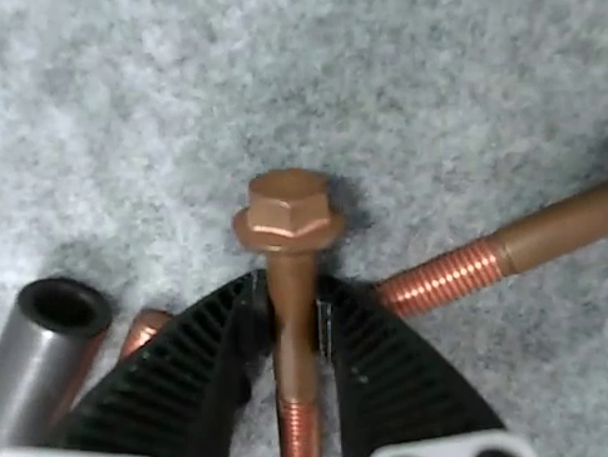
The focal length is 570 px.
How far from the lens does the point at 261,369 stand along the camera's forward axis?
0.419 feet

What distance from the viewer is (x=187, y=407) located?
92mm

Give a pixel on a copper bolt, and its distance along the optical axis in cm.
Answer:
[291,338], 11.1 cm

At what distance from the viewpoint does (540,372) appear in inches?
5.00

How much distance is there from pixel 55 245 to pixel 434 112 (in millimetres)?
75

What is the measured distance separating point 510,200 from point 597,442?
6.6 centimetres

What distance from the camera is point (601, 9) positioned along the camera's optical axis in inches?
3.77

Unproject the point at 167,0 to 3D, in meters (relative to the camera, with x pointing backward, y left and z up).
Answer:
(-0.093, 0.023, 0.038)

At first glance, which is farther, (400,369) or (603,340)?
(603,340)

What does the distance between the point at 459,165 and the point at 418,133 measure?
0.034 ft

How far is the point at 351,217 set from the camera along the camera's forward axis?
4.39 inches

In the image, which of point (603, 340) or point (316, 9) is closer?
point (316, 9)

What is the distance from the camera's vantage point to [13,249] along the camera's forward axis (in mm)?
109

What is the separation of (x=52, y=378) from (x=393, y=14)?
0.299ft

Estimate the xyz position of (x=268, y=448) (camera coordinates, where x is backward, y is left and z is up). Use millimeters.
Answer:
(-138, 8, -52)

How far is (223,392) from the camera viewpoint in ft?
0.334

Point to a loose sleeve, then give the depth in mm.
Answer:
[39, 359], 107 mm

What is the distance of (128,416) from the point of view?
0.090m
